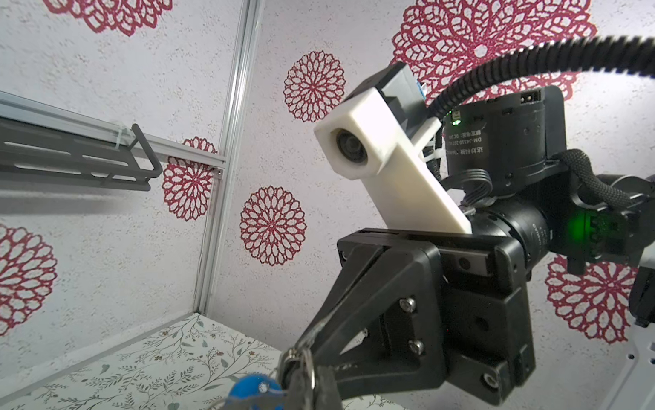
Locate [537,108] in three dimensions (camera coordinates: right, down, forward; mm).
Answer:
(123, -52, 178)

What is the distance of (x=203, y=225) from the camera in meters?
0.802

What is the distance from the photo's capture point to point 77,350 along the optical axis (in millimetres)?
525

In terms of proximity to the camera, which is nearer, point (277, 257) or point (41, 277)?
point (41, 277)

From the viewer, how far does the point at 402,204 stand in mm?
164

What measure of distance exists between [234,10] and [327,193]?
1.669 ft

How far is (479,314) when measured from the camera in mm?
134

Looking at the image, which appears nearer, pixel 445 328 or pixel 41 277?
pixel 445 328

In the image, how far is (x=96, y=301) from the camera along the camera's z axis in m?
0.550

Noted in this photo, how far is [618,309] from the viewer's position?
574 mm

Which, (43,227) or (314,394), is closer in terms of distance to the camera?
(314,394)

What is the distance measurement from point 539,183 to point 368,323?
16.0 centimetres

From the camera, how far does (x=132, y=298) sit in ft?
2.053

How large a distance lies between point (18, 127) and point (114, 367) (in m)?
0.413

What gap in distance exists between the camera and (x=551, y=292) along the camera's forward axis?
60.6cm

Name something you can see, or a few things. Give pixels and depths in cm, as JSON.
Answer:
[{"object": "shelf", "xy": [38, 157], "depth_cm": 35.8}]

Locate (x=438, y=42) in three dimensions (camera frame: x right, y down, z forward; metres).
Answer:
(0.243, -0.334, 0.665)

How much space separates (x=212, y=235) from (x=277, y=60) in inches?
19.35
